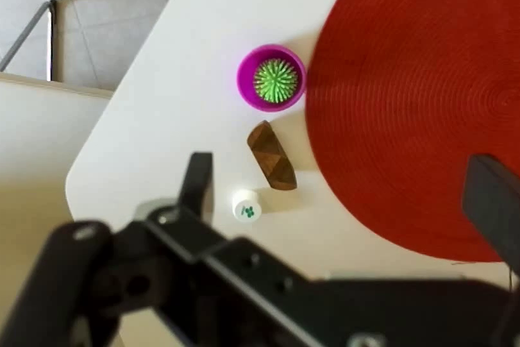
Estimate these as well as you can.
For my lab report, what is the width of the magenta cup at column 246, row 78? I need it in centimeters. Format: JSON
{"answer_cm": 5.8}
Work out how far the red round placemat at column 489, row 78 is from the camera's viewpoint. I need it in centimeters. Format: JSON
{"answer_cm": 42.0}
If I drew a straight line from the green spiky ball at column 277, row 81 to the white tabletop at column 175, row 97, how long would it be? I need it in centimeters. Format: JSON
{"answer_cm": 10.4}
